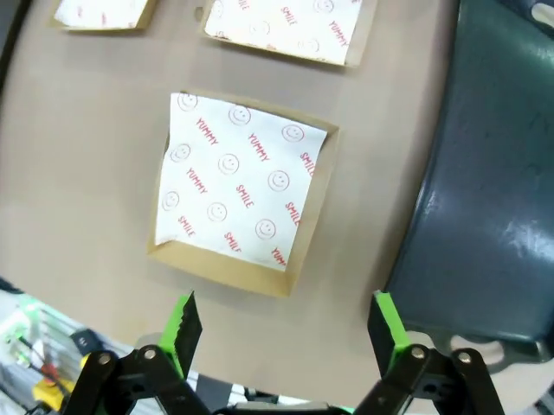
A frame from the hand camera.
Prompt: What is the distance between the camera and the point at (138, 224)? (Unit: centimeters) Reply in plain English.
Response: The point at (138, 224) lies at roughly 28.2 centimeters from the camera.

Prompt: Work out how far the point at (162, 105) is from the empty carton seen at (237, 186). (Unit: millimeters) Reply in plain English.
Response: The distance from the point at (162, 105) to the empty carton seen at (237, 186) is 103 millimeters.

